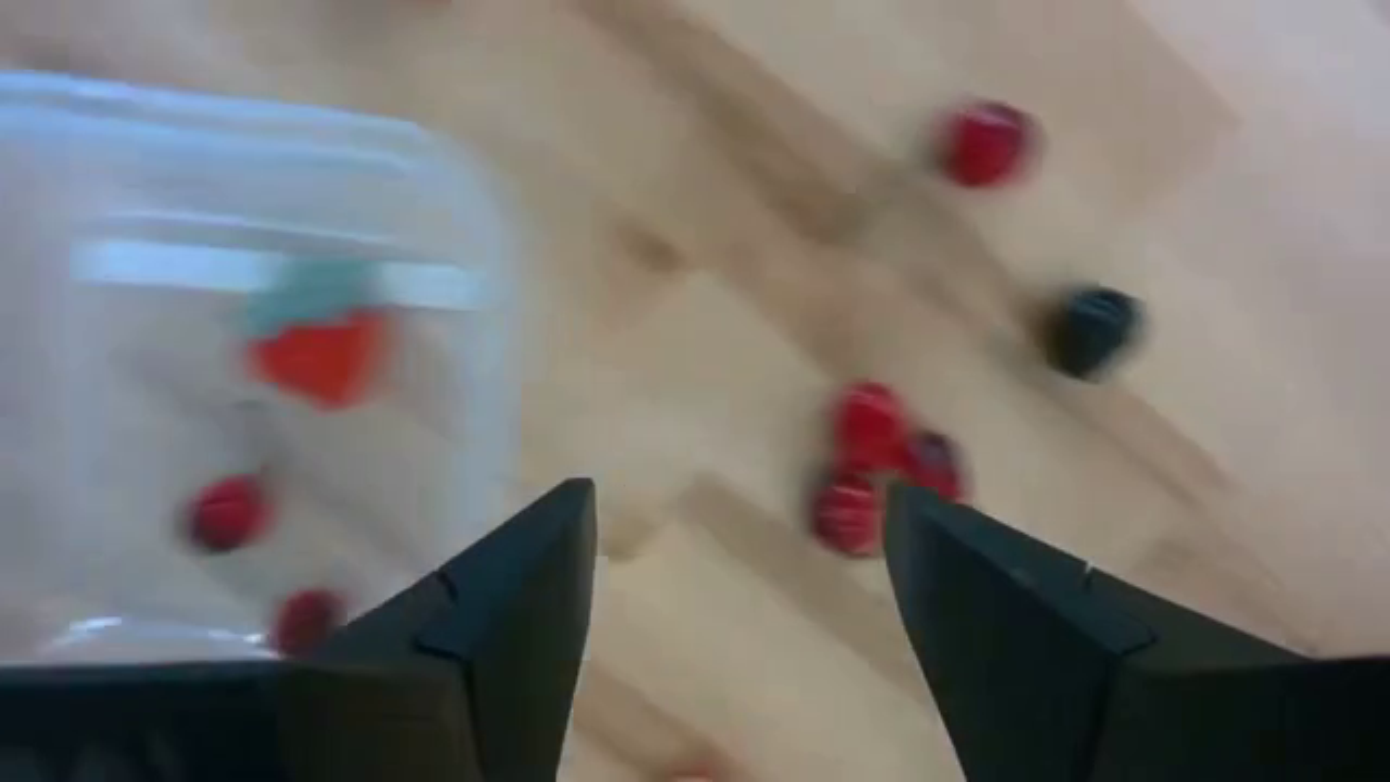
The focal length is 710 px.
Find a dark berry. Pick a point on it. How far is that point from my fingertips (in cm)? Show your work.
Where the fingertips would meet: pixel (762, 513), depth: about 10.9 cm
Dark berry: pixel (1091, 326), depth: about 21.0 cm
Forward = object depth - fingertip depth = 21.0 - 10.9 = 10.1 cm
Right of the fingertips: about 10.9 cm
Down from the fingertips: about -3.8 cm
Straight-line distance = sqrt(forward^2 + right^2 + down^2) = sqrt(10.1^2 + 10.9^2 + (-3.8)^2) = 15.3 cm
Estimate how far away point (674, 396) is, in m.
0.22
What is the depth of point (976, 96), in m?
0.21
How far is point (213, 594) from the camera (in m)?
0.23
